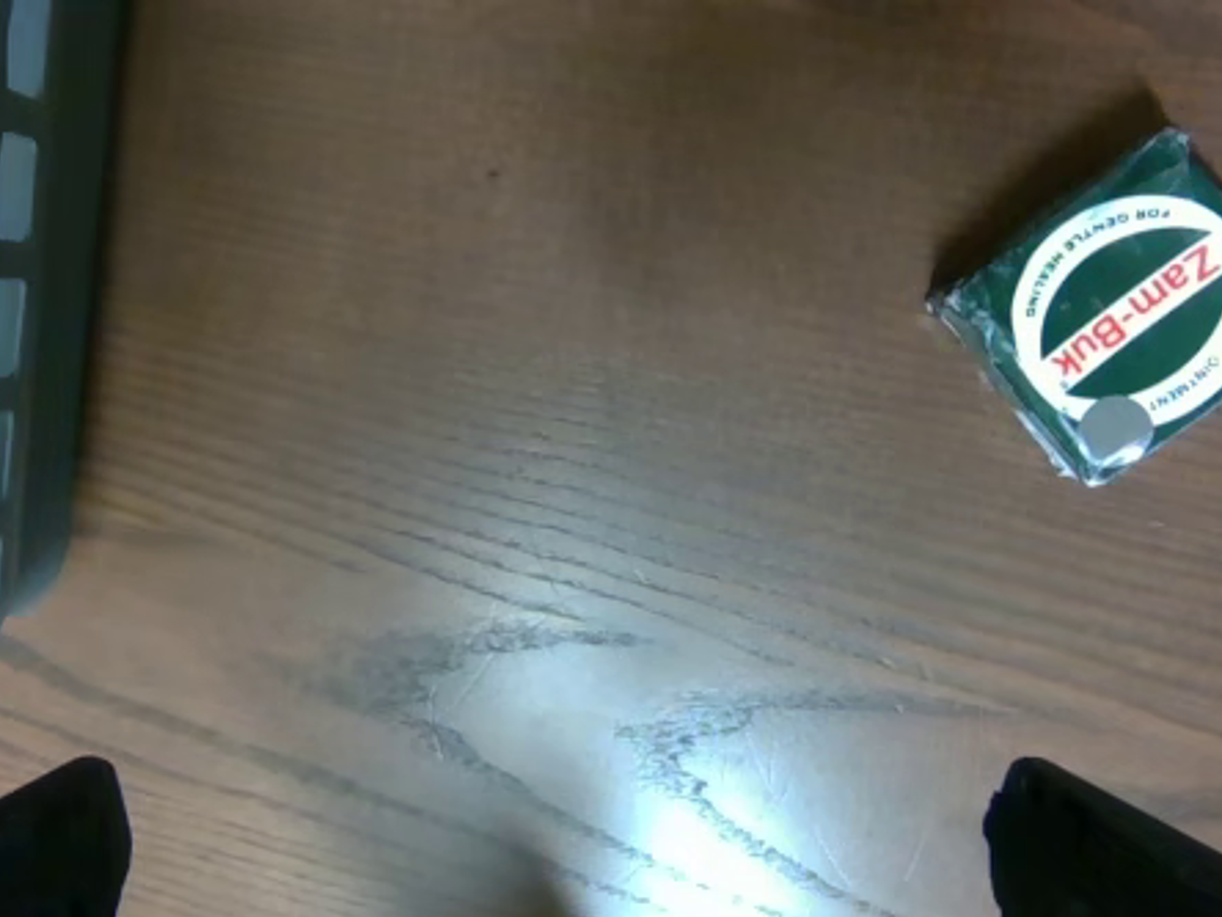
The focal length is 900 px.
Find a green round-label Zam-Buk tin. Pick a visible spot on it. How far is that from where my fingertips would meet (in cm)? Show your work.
Where the fingertips would meet: at (540, 814), depth ≈ 9.5 cm
Green round-label Zam-Buk tin: at (1138, 304), depth ≈ 21.4 cm
Ahead = object depth - fingertip depth = 21.4 - 9.5 = 11.9 cm
Right of the fingertips ≈ 14.3 cm
Down from the fingertips ≈ -8.1 cm
Distance = √(ahead² + right² + down²) = √(11.9² + 14.3² + (-8.1)²) = 20.3 cm
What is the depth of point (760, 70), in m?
0.243
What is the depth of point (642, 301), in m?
0.258
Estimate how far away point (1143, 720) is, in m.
0.254
